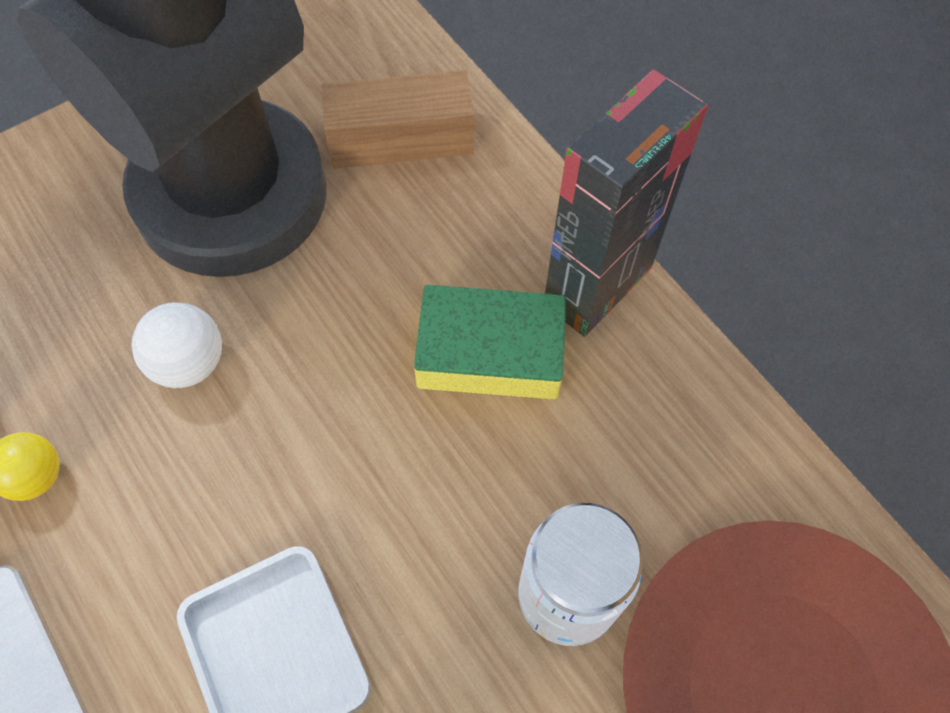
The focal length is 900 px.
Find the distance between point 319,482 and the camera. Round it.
Approximately 59cm.

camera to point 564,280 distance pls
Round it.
Approximately 60cm.

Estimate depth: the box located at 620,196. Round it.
Approximately 48cm.

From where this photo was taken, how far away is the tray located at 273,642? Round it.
Approximately 54cm.

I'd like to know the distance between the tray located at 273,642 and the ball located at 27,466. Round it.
Approximately 19cm.

